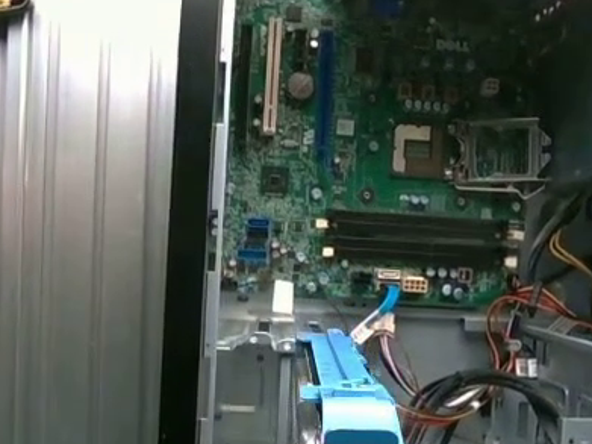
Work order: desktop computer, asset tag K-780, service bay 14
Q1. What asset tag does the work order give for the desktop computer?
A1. K-780

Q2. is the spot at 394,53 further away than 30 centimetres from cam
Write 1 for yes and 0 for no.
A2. 1

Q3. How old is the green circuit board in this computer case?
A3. Can't tell from the photo.

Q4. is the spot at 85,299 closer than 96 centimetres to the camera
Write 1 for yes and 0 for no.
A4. 1

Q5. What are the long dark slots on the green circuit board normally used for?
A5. They normally hold memory modules for the computer.

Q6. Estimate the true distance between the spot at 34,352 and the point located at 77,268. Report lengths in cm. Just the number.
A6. 7.3

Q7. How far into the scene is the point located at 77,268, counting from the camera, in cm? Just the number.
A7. 46.7

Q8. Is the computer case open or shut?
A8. It's open.

